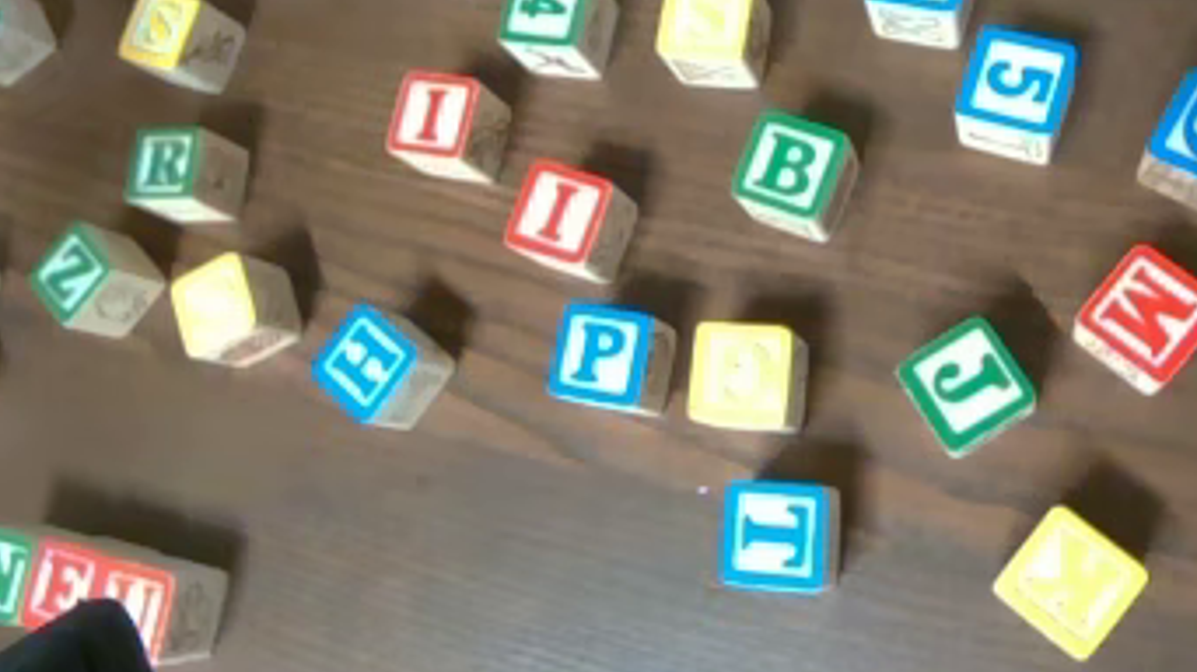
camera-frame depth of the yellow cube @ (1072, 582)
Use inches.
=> 12.0 in
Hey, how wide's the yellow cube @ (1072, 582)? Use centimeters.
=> 3.1 cm
